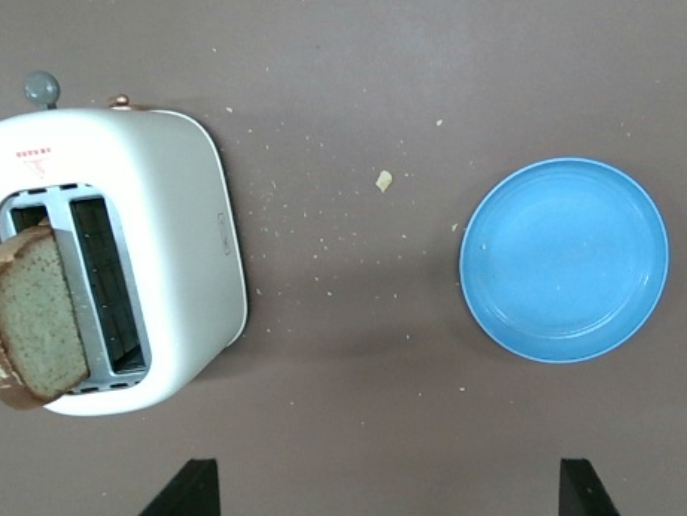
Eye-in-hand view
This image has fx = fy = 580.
> If the robot turns its camera a little to the left, does the toaster move toward the middle of the view?
[A] yes
[B] no
A
> Which half of the picture would contain the toaster, left or right, after a flip that keeps the left and right edges where they are?
[A] left
[B] right
A
